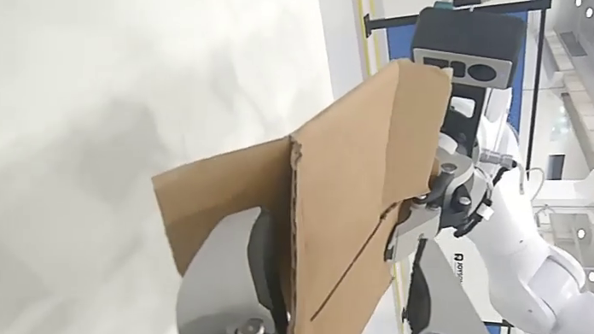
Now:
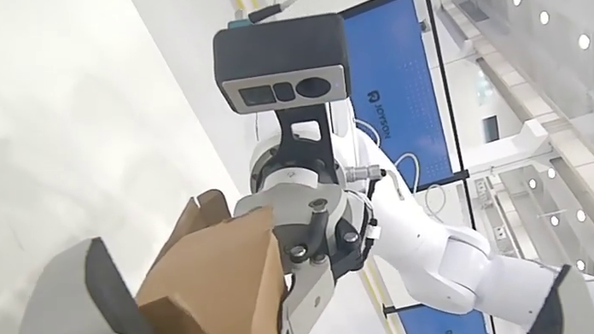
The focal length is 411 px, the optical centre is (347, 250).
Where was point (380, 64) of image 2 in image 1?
hidden
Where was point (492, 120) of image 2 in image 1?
[560, 158]
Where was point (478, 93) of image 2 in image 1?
[553, 128]
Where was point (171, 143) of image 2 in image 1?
[304, 92]
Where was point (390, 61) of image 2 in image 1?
hidden
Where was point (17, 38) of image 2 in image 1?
out of view
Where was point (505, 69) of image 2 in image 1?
[588, 111]
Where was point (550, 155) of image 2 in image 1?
out of view
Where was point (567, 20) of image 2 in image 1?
out of view
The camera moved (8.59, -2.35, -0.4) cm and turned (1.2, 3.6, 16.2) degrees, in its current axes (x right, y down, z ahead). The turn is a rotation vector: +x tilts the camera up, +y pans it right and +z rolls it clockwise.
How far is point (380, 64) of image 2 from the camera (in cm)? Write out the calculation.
In image 1: hidden, so can't triangulate
Depth by eye ~ 286.9 cm
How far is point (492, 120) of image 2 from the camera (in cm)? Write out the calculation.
In image 1: (560, 158)
Lens distortion: small
With the camera's turn undone = (560, 158) rotated by (-1.2, -3.6, -16.2) degrees = (496, 119)
Parallax in x = 496 - 492 = 4 px, too small to triangulate
Depth by eye ~ 626.0 cm
